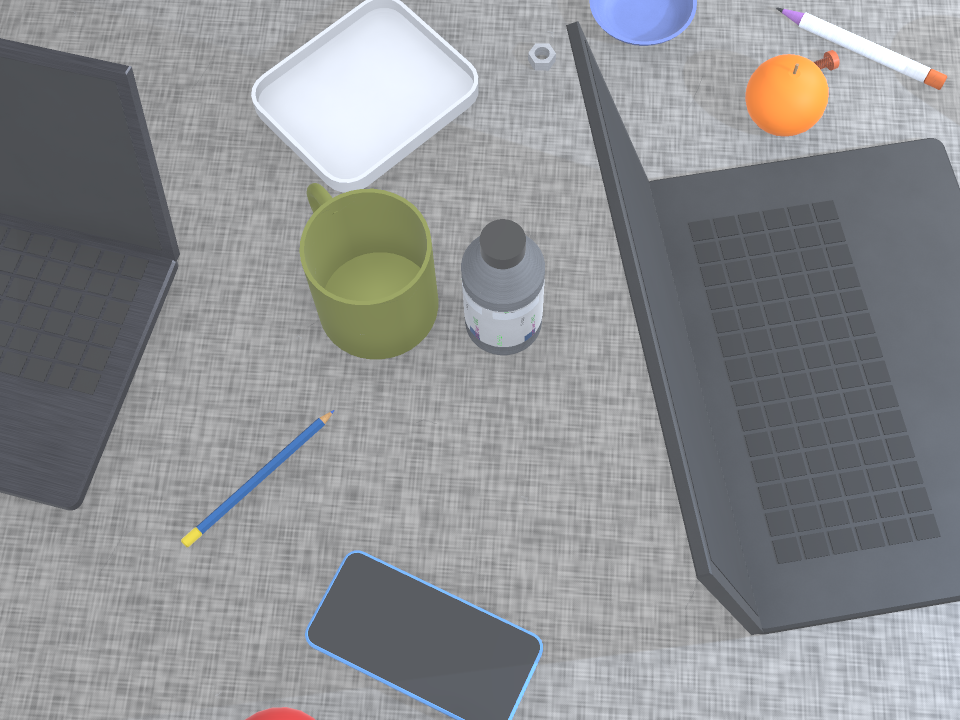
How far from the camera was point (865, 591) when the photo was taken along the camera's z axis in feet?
2.692

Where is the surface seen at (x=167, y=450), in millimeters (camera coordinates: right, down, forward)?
(-221, 64, 883)

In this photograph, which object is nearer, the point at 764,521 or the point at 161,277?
the point at 764,521

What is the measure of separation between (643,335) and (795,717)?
29.6cm

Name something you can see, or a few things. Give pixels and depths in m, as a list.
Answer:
- tray (365, 93): 0.996 m
- laptop (800, 367): 0.884 m

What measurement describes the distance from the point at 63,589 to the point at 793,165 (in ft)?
2.008

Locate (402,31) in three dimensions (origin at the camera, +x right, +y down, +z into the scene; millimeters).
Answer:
(-63, -268, 1019)

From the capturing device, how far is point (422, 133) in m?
0.968

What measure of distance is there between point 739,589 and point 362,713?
0.848 feet

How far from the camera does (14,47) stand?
78.9 cm

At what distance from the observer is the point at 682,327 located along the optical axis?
0.864 m

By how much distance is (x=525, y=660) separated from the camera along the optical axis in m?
0.811

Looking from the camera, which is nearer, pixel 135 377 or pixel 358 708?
pixel 358 708

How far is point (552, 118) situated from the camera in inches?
38.84

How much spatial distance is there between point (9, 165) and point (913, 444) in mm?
664

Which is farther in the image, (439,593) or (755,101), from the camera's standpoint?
(755,101)

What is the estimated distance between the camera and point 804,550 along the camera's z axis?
83.1 cm

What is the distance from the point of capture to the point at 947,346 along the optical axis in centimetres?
88.9
